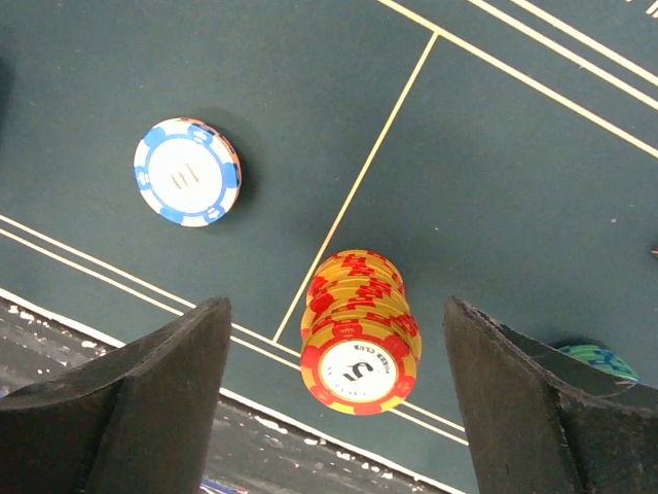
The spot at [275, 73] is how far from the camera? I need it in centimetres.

16.5 centimetres.

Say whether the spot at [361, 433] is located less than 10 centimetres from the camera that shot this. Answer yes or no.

No

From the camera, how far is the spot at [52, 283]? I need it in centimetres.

Around 21.7 centimetres.

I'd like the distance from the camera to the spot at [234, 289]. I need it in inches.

8.1 inches from the camera.

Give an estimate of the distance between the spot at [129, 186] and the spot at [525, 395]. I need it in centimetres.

17.1 centimetres or so.

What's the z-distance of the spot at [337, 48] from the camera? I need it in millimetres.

The depth is 159 millimetres.

